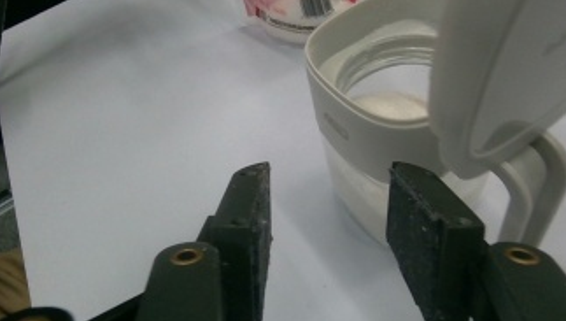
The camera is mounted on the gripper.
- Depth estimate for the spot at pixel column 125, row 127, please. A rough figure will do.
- 0.32 m
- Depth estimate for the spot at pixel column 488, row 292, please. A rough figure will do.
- 0.07 m
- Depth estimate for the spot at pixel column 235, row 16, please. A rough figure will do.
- 0.38 m
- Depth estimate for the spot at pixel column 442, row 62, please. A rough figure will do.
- 0.08 m
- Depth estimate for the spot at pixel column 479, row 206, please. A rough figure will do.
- 0.21 m
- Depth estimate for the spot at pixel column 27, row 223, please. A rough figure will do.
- 0.28 m
